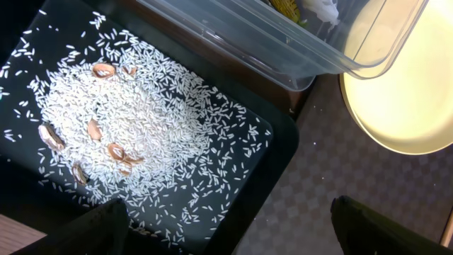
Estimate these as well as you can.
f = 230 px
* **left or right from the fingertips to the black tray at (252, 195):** right
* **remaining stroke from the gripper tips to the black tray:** 4.3 inches
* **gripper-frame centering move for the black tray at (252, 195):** right 1.0 inches, then down 3.7 inches
